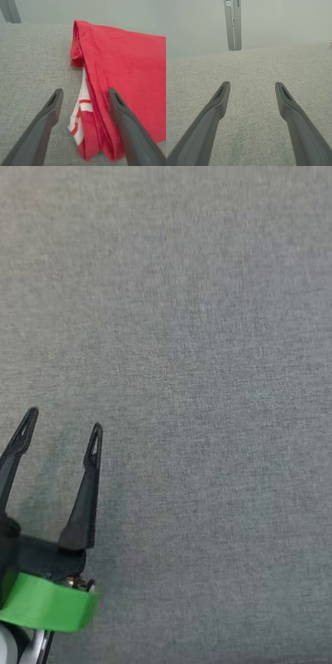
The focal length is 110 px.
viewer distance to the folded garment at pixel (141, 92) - 12.1 centimeters
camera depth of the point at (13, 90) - 13.0 centimeters
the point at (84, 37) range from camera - 15.1 centimeters
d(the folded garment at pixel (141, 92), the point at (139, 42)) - 9.3 centimeters
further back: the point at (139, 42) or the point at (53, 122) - The point at (139, 42)
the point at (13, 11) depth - 47.4 centimeters
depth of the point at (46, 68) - 15.6 centimeters
